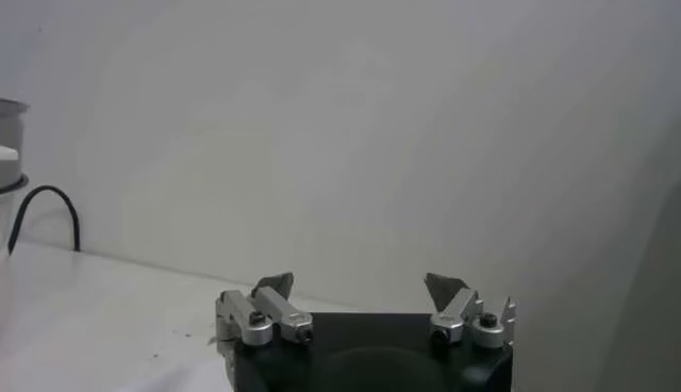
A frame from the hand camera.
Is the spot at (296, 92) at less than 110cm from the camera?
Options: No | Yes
Yes
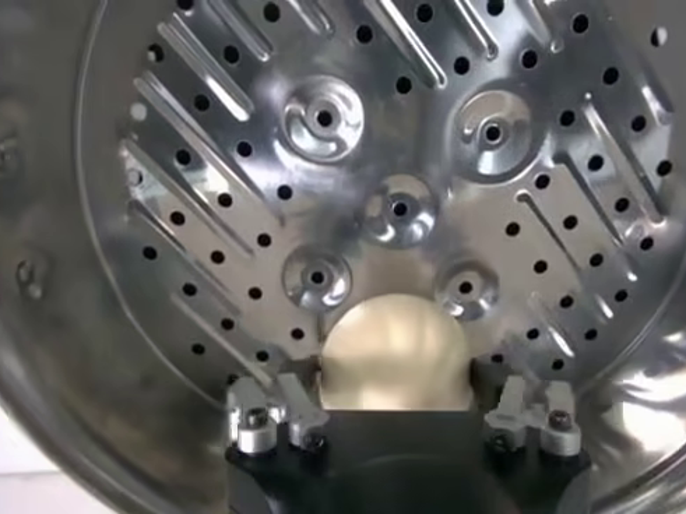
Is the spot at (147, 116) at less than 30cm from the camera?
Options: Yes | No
Yes
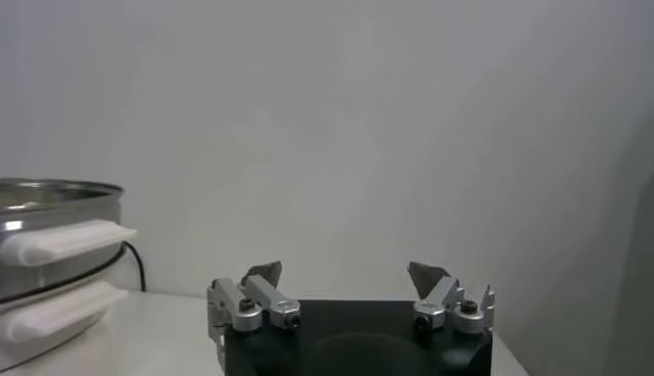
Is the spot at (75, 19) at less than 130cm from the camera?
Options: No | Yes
Yes
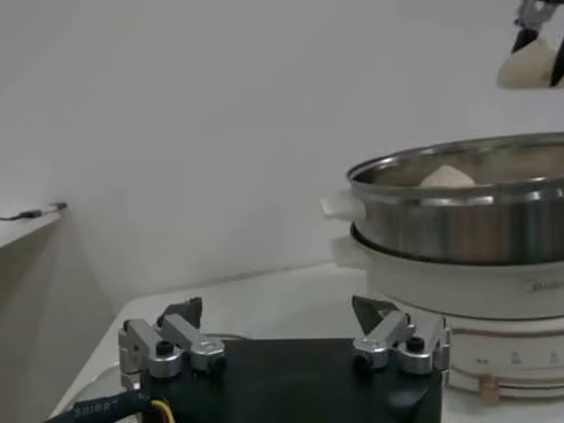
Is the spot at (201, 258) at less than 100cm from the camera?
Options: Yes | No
Yes
